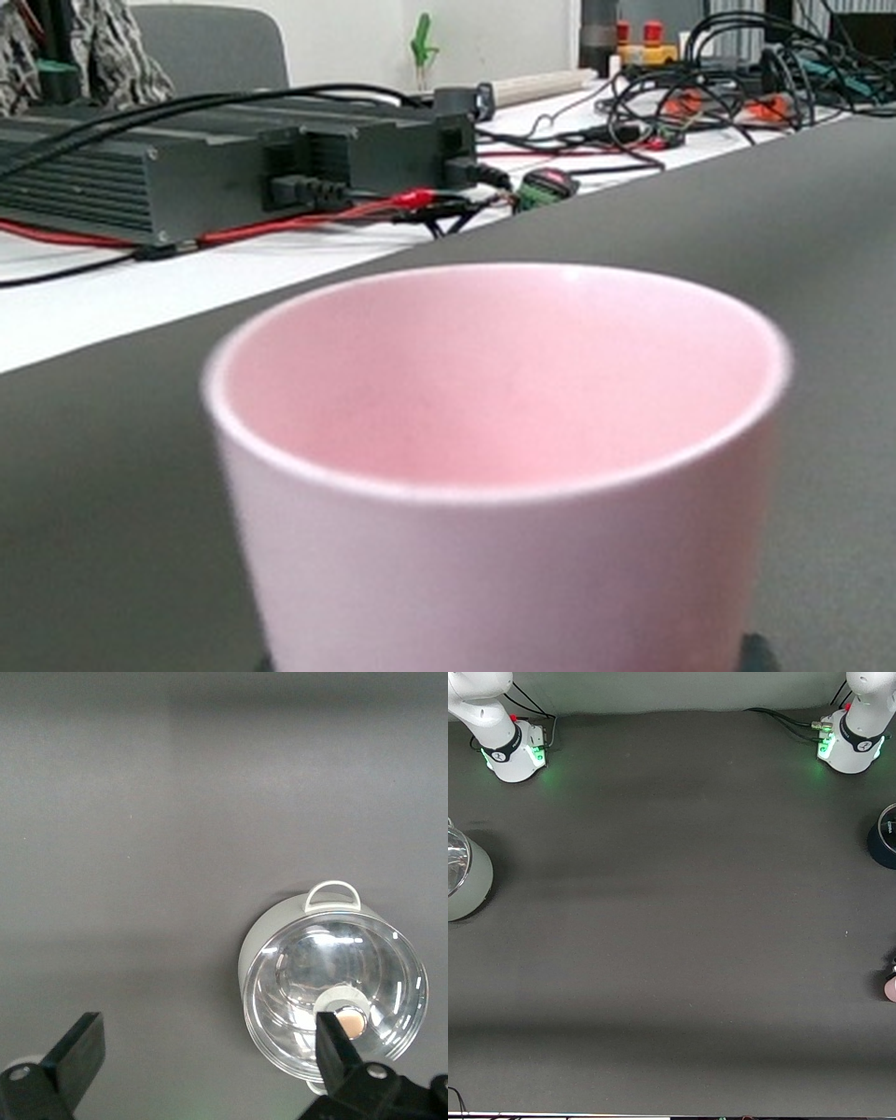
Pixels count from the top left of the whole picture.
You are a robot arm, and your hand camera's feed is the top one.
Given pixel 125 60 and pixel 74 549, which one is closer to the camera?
pixel 74 549

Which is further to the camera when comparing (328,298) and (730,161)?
(730,161)

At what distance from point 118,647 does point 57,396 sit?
153 millimetres

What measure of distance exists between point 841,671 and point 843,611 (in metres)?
0.020

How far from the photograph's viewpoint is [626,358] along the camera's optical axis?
5.64 inches

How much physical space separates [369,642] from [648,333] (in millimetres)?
62

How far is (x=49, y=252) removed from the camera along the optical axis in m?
0.585

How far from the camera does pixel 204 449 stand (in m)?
0.296

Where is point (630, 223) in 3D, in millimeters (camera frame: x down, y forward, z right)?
(-65, 570, 108)

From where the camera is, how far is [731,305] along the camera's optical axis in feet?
0.415

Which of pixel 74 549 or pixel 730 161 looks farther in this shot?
pixel 730 161

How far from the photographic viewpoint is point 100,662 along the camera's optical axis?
202 mm

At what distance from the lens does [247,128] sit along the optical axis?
62.0cm

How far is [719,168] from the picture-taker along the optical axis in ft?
2.468

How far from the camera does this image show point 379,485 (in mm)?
94

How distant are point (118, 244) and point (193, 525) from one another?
0.369 meters

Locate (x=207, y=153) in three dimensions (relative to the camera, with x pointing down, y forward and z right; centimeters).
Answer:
(-10.1, 57.3, -13.1)
